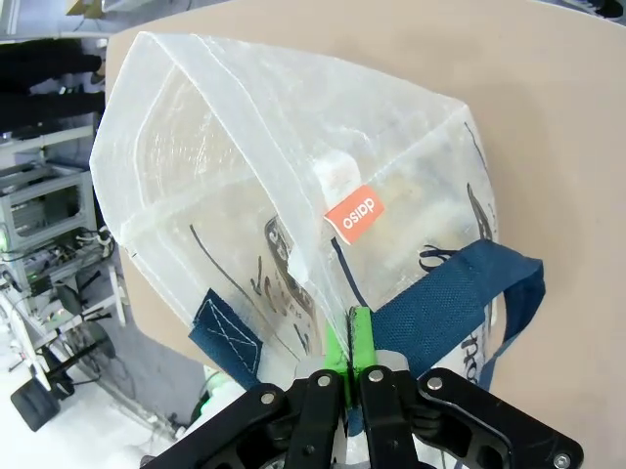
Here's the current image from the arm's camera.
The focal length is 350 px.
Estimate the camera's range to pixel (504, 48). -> Approximately 28 centimeters.
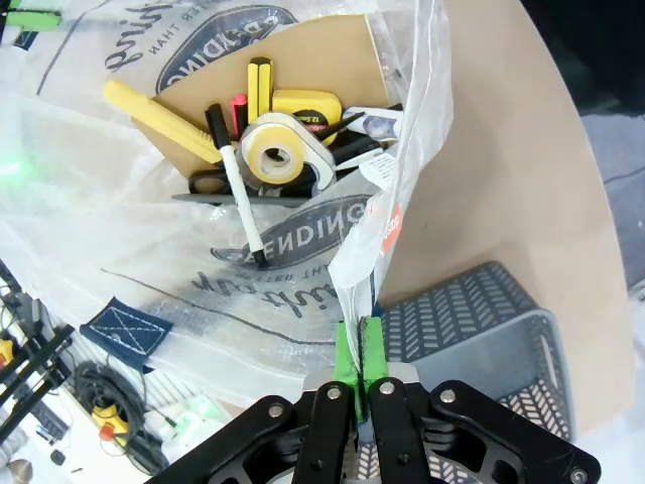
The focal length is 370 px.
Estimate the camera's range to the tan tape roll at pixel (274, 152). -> Approximately 30 centimeters.
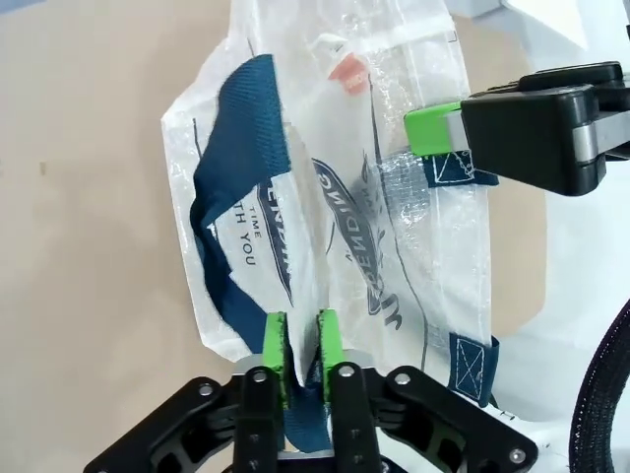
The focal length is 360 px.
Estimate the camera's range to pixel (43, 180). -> Approximately 27 centimeters.
